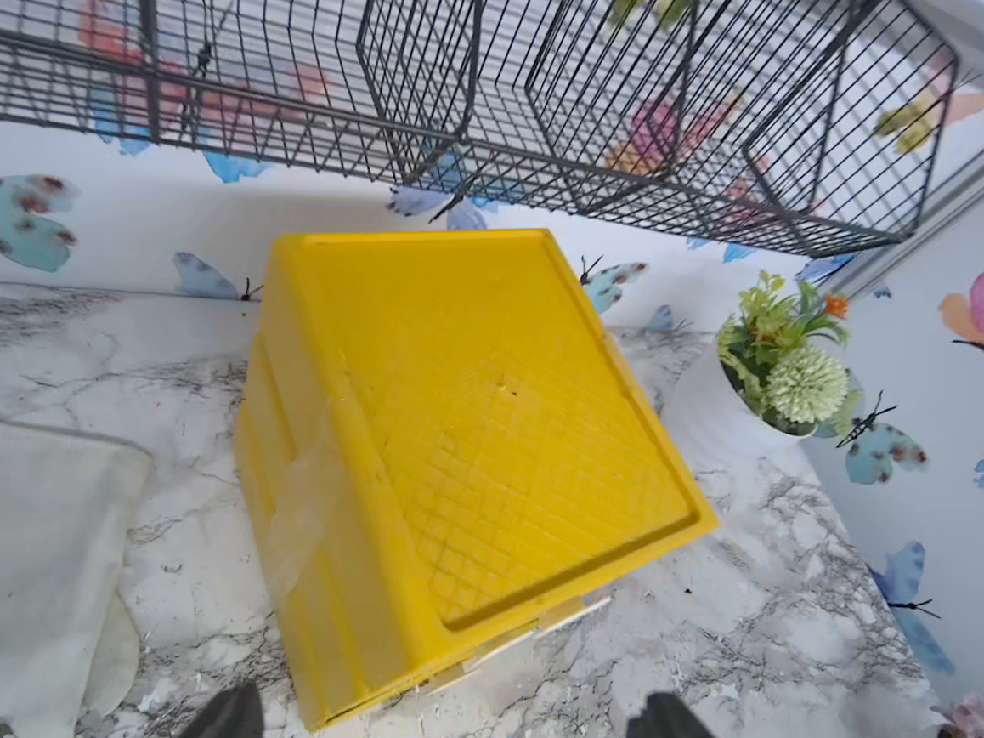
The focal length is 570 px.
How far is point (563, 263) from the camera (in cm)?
36.0
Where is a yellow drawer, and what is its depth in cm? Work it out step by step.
Position in the image: (463, 474)
Opposite edges: (322, 235), (517, 635)
Apparent size = √((517 − 322)² + (635 − 235)²) = 445 px
Real size ≈ 19.8 cm
Distance = focal length × real size / apparent size = 570 × 19.8 / 445 = 25.4 cm
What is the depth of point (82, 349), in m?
0.45
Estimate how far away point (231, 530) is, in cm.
42.6
